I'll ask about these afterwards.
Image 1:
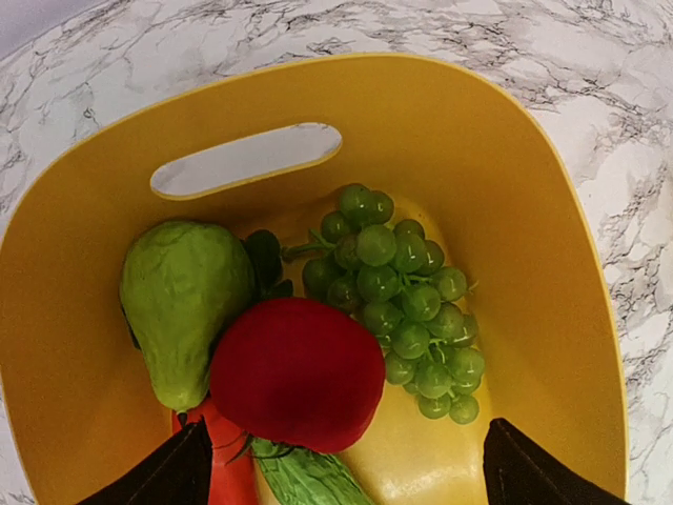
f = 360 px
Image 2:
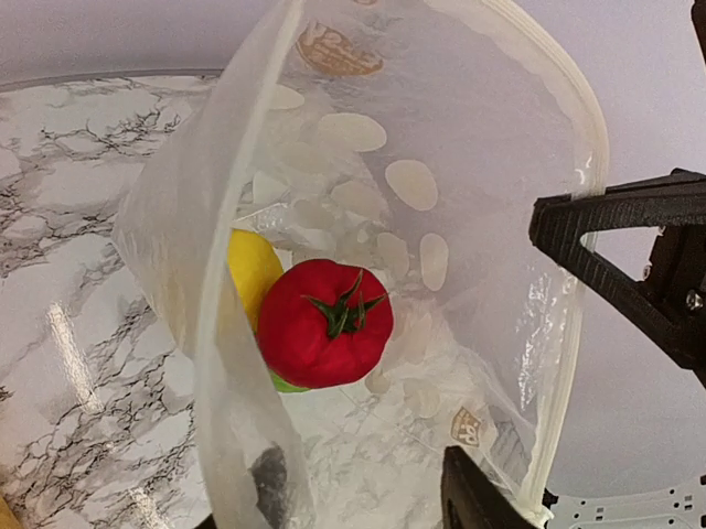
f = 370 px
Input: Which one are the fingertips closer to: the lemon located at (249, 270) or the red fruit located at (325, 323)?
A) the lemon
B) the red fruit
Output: B
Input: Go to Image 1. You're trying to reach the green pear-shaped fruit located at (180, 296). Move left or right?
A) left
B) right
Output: A
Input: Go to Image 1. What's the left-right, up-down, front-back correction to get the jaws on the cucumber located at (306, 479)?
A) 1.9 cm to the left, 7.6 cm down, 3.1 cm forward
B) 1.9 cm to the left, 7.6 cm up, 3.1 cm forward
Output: A
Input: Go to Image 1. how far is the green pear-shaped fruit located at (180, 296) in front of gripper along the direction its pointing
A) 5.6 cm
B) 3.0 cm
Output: A
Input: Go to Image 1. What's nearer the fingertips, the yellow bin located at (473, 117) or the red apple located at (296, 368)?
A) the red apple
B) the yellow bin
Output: A
